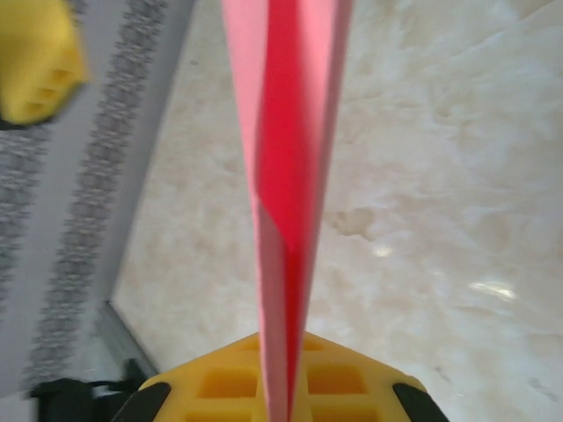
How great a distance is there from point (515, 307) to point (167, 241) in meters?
0.468

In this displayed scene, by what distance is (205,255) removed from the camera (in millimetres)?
458

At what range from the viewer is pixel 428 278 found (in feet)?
0.794

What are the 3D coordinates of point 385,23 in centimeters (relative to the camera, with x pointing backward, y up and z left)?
(-31.4, 17.5, -9.5)

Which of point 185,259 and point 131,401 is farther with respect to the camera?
point 185,259

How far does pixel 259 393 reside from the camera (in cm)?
6.1

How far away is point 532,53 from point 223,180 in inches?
13.59

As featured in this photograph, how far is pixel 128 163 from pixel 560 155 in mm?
681

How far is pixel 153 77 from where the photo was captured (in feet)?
2.229

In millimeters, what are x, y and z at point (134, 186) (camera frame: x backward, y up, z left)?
(-706, 57, 303)

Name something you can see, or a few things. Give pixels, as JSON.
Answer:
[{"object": "paper", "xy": [290, 158]}]

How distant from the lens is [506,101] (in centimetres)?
22.8

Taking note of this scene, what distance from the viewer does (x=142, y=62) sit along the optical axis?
0.661 metres

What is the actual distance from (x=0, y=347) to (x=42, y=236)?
22.1 cm

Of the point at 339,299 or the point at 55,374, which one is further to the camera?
the point at 55,374

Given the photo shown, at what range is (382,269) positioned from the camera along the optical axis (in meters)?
0.269

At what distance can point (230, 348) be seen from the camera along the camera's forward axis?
0.078 meters

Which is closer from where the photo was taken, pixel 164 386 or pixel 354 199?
pixel 164 386
